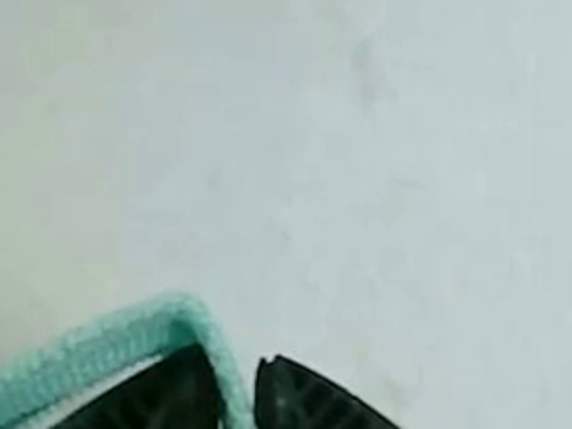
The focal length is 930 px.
Where along the depth axis is the surface at (496, 390), counting from the camera? Roughly is fine. Reply in plain English. The surface at (496, 390) sits 12 inches from the camera.
What's the camera depth reading for the surface at (332, 351)? Roughly is fine. Reply in plain English. Relative to the camera, the surface at (332, 351) sits at a depth of 13 inches.
What's the range from the camera to the surface at (409, 7)? Roughly is fine. Reply in plain English. Looking through the camera, the surface at (409, 7) is about 14 inches away.
Can you tell how far the surface at (506, 316) is from the camera? Roughly is fine. Reply in plain English. Looking through the camera, the surface at (506, 316) is about 13 inches away.
How far does the camera sit from the surface at (485, 235)? Roughly is fine. Reply in plain English. The surface at (485, 235) sits 13 inches from the camera.
